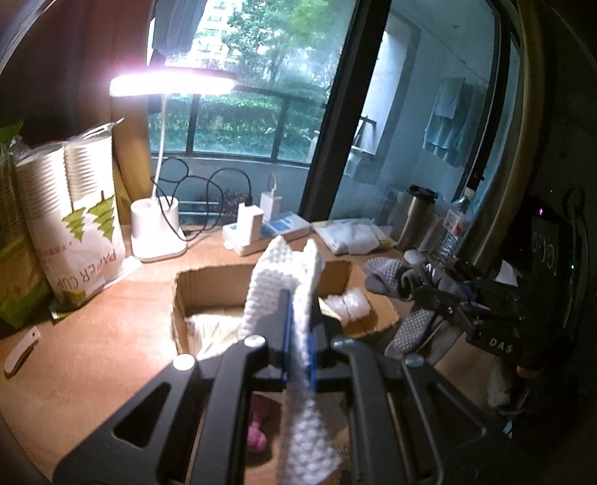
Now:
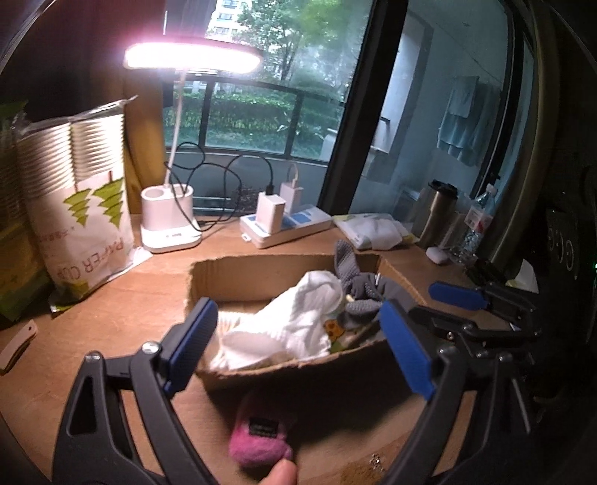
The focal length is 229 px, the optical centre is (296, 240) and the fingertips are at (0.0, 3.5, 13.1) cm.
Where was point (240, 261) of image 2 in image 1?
[220, 270]
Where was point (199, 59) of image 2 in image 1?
[181, 85]
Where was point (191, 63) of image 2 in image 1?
[174, 88]
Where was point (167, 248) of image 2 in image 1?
[156, 257]
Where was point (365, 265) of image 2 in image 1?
[335, 272]
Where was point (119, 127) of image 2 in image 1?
[109, 149]
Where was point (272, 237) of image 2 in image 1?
[252, 245]
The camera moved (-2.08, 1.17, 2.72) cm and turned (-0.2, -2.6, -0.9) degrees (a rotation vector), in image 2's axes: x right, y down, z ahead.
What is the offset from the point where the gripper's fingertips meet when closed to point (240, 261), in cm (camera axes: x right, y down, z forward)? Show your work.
Same point in image 1: (220, 270)
Lens distortion: small
With the camera's turn undone = (220, 270) rotated by (0.2, 2.6, 0.9) degrees = (231, 268)
Parallax in x = 231 - 240 = -9 px, too small to triangulate
Estimated depth ≈ 24.7 cm
Right of the camera ≈ -6.2 cm
Down from the camera ≈ 2.3 cm
Offset = (right, down, depth) - fingertips = (-6.2, 2.3, 24.7) - (0.0, 3.5, 13.1) = (-6.2, -1.2, 11.6) cm
Between the fingers? no
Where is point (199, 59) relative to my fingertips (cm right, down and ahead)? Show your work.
Same point in image 1: (181, 85)
Lens distortion: too large to triangulate
Estimated depth ≈ 16.4 cm
Right of the camera ≈ -9.9 cm
Down from the camera ≈ -18.6 cm
Offset = (right, down, depth) - fingertips = (-9.9, -18.6, 16.4) - (0.0, 3.5, 13.1) = (-9.9, -22.1, 3.3) cm
Between the fingers? no
